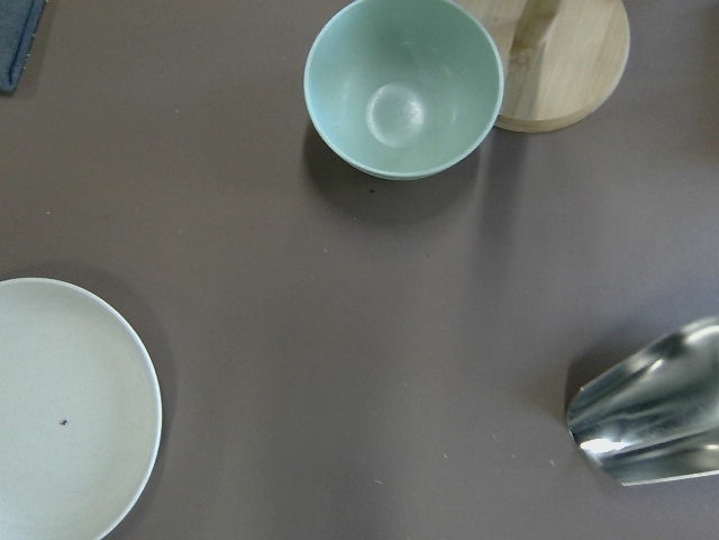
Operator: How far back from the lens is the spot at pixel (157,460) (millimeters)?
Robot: Somewhere near 382 mm.
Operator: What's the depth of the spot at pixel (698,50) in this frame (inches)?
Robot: Around 16 in.
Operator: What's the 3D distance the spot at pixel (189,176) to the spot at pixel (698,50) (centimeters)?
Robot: roughly 41 cm
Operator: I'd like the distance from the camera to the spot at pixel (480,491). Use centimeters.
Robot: The spot at pixel (480,491) sits about 37 cm away.
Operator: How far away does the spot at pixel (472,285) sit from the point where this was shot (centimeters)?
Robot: I'd estimate 39 cm.
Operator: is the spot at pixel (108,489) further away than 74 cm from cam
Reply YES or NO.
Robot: NO
